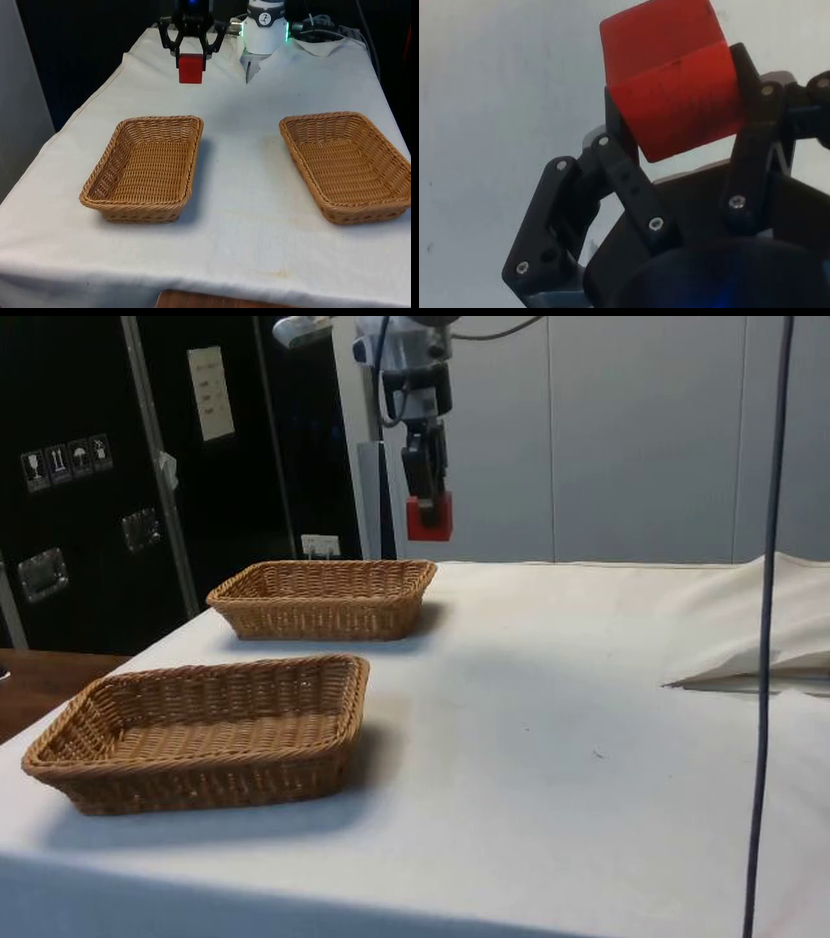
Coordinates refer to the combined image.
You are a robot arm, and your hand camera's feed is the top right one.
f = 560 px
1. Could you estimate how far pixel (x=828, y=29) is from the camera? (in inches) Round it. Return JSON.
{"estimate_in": 17}
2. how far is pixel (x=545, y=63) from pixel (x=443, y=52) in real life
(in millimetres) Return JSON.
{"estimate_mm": 74}
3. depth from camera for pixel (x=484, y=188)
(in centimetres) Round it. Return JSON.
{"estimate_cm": 50}
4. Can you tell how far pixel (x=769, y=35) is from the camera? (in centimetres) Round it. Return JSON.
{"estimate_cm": 44}
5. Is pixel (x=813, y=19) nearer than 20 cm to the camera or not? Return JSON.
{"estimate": false}
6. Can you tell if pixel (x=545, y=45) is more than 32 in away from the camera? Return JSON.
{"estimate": false}
